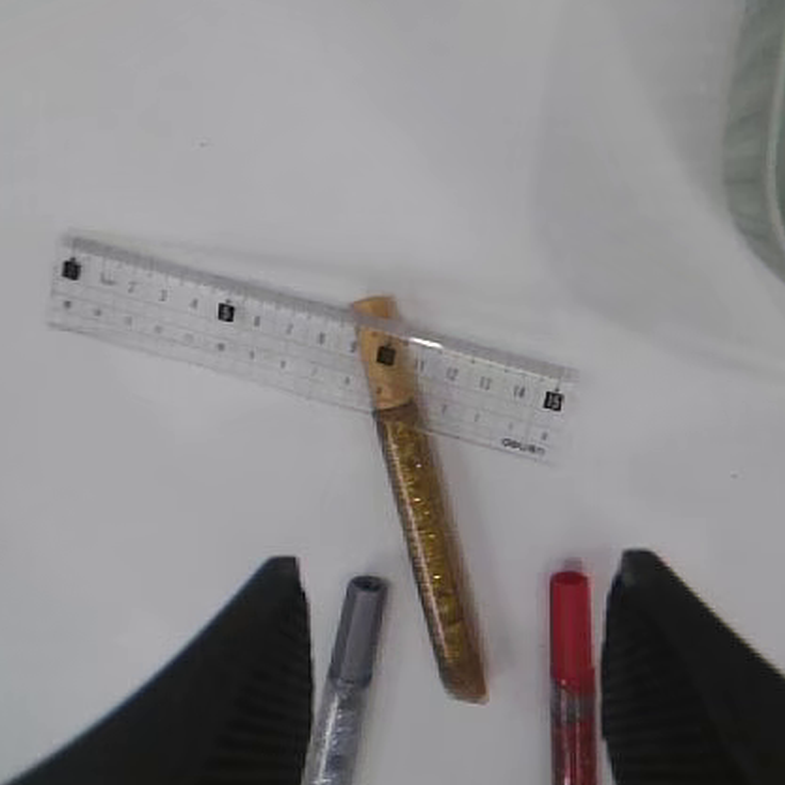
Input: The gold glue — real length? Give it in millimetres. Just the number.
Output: 126
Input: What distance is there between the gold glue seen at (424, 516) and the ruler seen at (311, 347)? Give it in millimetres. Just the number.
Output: 61
